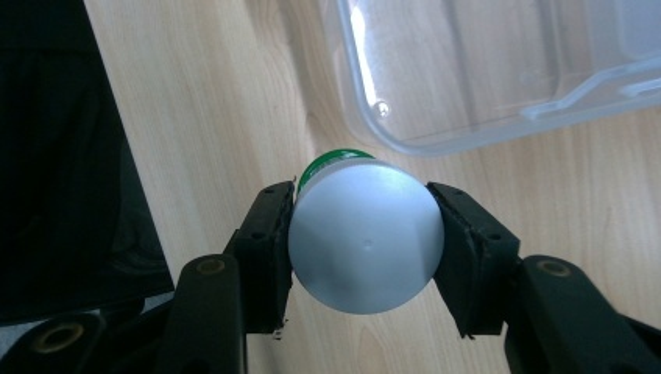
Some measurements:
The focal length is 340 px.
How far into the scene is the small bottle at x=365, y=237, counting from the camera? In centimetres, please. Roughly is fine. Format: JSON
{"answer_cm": 8}
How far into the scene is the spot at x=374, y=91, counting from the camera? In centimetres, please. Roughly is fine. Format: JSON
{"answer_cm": 26}
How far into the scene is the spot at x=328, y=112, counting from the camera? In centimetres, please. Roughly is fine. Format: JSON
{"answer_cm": 26}
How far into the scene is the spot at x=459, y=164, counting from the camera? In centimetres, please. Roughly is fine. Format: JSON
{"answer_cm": 27}
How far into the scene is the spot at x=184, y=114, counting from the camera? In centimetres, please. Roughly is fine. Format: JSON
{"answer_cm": 25}
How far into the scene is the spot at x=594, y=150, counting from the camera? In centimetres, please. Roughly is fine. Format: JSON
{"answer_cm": 28}
